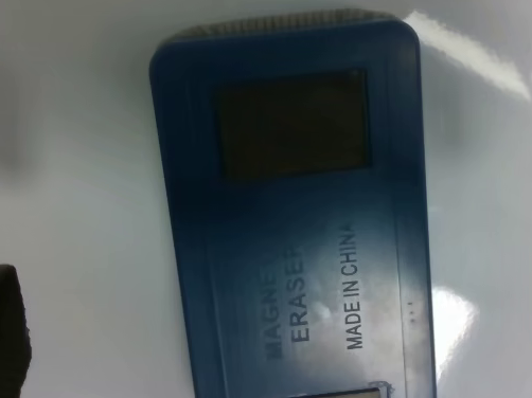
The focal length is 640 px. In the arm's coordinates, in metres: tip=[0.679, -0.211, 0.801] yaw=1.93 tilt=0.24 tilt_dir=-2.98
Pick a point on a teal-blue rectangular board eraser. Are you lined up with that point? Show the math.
Teal-blue rectangular board eraser: pixel (298, 225)
Spot straight below the gripper: (293, 303)
Gap right in the image ≈ 0.001 m
Gap up in the image ≈ 0.017 m
Image right, in the arm's axes = (cos(yaw), sin(yaw)) = (cos(1.93), sin(1.93)) = (-0.352, 0.936)
Image up, in the arm's axes = (-sin(yaw), cos(yaw)) = (-0.936, -0.352)
Move = gap right * image right + gap up * image up = 0.001 * (-0.352, 0.936) + 0.017 * (-0.936, -0.352) = (-0.016, -0.005) m
New position = tip + move = (0.679, -0.211) + (-0.016, -0.005) = (0.663, -0.216) m
Length of the move = sqrt((-0.016)^2 + (-0.005)^2) = 0.017 m
Lined up (within 0.02 m)? 0.017 < 0.02, so yes
